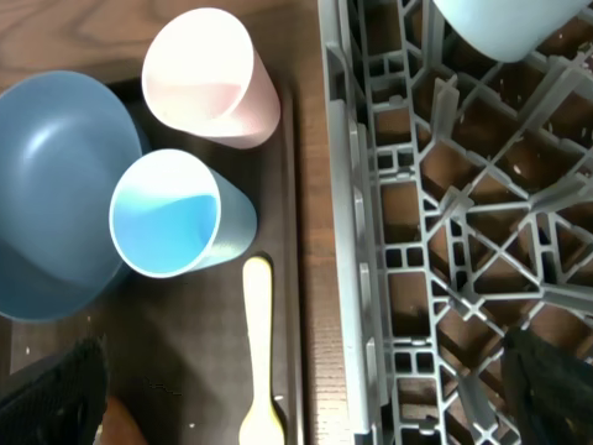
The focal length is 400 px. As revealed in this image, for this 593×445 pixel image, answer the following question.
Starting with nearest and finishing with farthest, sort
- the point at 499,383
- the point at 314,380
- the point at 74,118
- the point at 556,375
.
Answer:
1. the point at 556,375
2. the point at 499,383
3. the point at 314,380
4. the point at 74,118

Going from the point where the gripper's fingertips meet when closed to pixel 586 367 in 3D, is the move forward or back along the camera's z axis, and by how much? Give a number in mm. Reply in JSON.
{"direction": "back", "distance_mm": 22}

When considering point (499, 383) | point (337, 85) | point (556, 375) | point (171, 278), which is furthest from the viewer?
point (171, 278)

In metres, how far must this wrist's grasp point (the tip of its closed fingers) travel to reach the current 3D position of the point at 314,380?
0.208

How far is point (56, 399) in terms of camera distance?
0.076m

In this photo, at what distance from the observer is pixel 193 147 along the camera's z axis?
333 mm

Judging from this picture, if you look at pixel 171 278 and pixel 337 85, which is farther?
pixel 171 278

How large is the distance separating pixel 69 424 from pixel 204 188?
0.226 meters

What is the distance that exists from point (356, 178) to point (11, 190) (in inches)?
13.05

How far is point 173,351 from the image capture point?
1.051ft

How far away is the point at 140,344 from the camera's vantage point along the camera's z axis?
0.330 metres

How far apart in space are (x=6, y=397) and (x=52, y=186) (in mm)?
358

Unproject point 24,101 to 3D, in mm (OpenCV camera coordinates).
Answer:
(-235, -104, 343)

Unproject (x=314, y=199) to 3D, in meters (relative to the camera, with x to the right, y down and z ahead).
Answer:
(0.013, -0.017, 0.300)

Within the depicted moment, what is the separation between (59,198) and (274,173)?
0.209 m

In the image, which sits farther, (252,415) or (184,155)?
(252,415)

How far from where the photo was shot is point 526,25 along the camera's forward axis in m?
0.184

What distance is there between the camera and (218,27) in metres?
0.248

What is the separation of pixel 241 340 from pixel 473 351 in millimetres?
163

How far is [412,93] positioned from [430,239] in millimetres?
99

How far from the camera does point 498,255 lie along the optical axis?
0.244 m

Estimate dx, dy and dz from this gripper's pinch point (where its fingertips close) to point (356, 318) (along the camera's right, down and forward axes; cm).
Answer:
(2.8, 1.0, 9.2)

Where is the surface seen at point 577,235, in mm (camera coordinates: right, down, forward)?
(166, 8, 235)

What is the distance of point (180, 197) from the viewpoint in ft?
0.958

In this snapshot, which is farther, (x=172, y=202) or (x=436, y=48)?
(x=172, y=202)

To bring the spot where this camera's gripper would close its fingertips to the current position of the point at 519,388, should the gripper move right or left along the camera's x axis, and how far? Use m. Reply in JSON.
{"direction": "right", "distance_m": 0.050}

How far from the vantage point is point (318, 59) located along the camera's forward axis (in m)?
0.308
